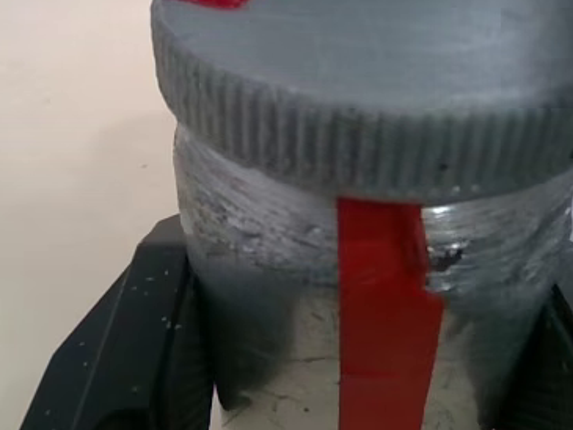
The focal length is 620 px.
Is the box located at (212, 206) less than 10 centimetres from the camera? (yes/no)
I don't see the box anywhere in the frame.
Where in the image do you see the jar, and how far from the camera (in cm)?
(379, 325), 6 centimetres
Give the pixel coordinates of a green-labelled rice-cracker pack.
This photo doesn't show any green-labelled rice-cracker pack.
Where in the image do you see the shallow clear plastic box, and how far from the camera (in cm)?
I can't tell, because I don't see any shallow clear plastic box.
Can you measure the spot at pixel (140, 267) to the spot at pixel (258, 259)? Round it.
About 2 centimetres.
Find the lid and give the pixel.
(388, 51)
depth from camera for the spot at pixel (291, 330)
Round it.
About 6 centimetres.
